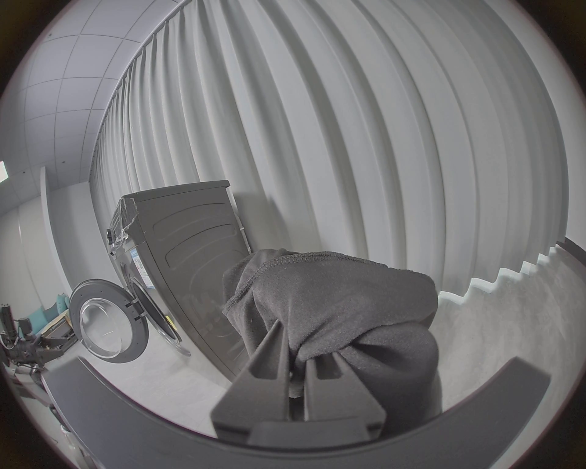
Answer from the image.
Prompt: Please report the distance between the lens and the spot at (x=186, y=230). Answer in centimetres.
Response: 41.6 centimetres.

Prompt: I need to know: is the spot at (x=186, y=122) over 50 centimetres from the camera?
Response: Yes.

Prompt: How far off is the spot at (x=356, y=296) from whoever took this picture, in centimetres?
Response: 6.8 centimetres.

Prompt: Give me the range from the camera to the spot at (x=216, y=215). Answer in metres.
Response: 0.537 metres.

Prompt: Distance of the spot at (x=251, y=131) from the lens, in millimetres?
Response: 650 millimetres.

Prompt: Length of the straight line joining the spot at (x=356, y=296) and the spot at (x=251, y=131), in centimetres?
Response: 80.5 centimetres.

